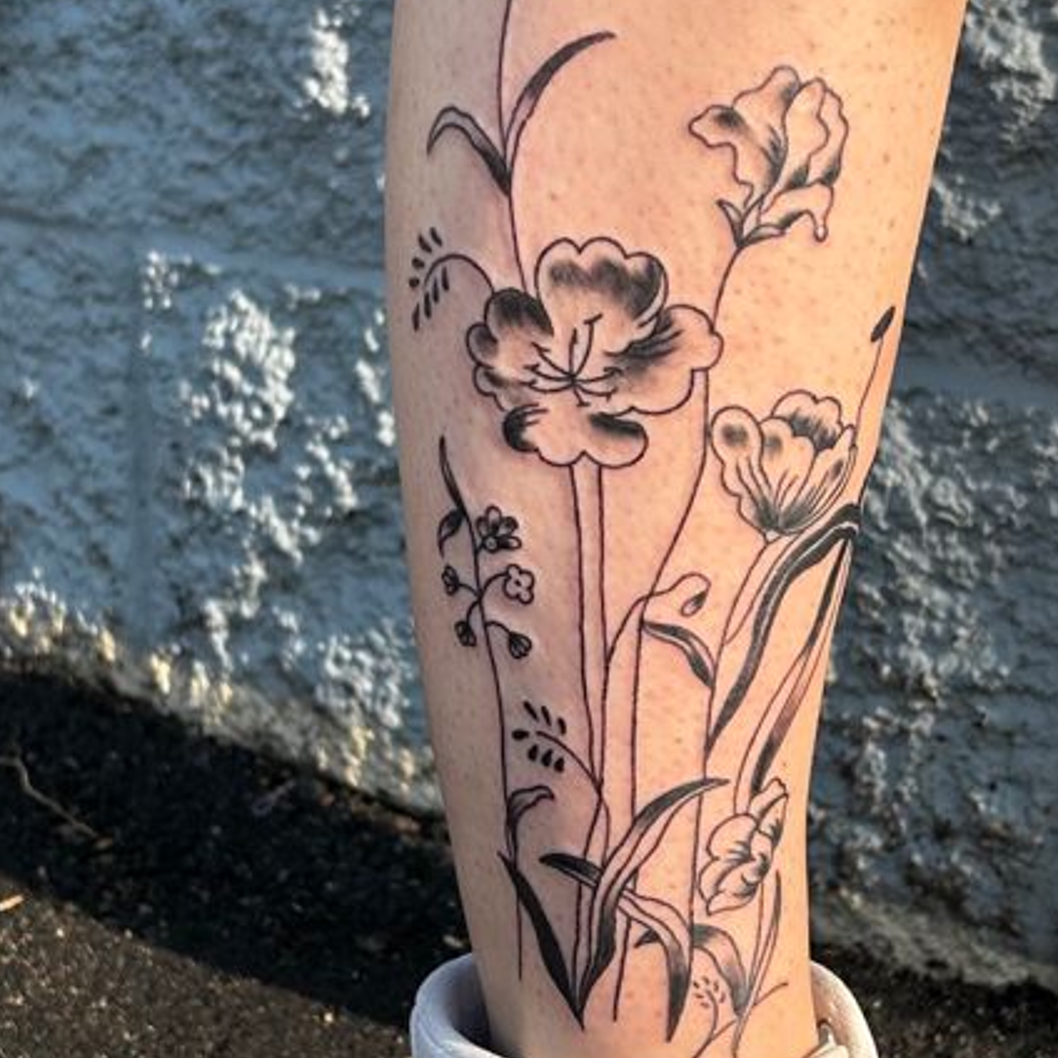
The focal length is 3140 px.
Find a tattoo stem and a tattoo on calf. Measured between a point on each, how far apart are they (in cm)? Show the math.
Tattoo stem: at (590, 640), depth ≈ 59.5 cm
Tattoo on calf: at (590, 427), depth ≈ 58.7 cm
Gap in the image plane ≈ 4.0 cm
Depth gap = 59.5 − 58.7 = 0.8 cm
Straight-line distance = √(gap in the image plane² + depth gap²) = √(4.0² + 0.8²) = 4.1 cm
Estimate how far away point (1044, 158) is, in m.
0.855
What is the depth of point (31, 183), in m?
1.099
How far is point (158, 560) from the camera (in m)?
1.093
